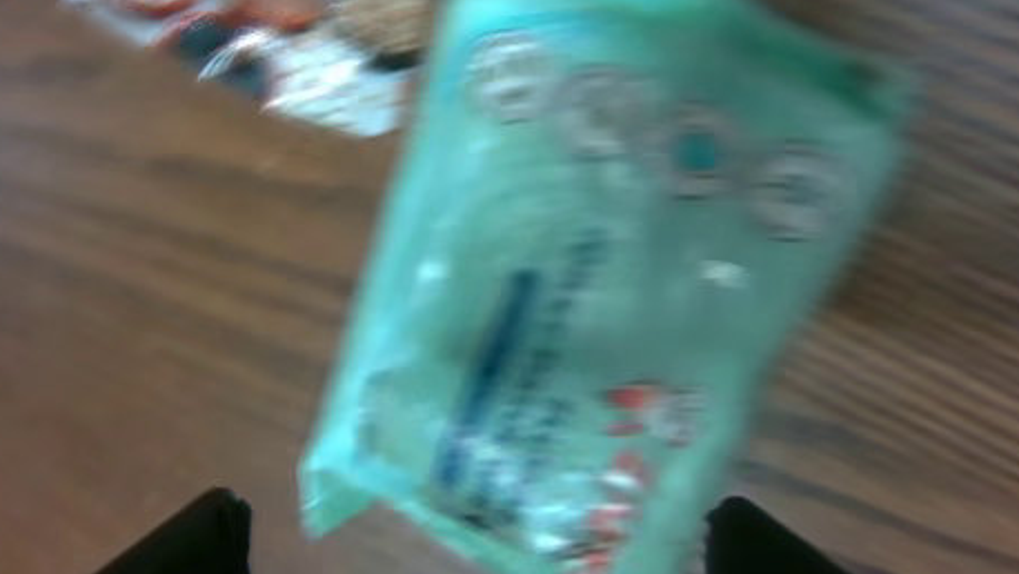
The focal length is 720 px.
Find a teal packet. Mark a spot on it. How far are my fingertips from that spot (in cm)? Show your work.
Where the fingertips would meet: at (492, 531), depth ≈ 9.5 cm
Teal packet: at (646, 170), depth ≈ 10.7 cm
Forward = object depth - fingertip depth = 10.7 - 9.5 = 1.2 cm
Right of the fingertips ≈ 2.3 cm
Down from the fingertips ≈ -4.9 cm
Distance = sqrt(forward^2 + right^2 + down^2) = sqrt(1.2^2 + 2.3^2 + (-4.9)^2) = 5.5 cm
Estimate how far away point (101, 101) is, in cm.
17.3
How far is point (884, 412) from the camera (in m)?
0.13
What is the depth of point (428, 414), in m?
0.12
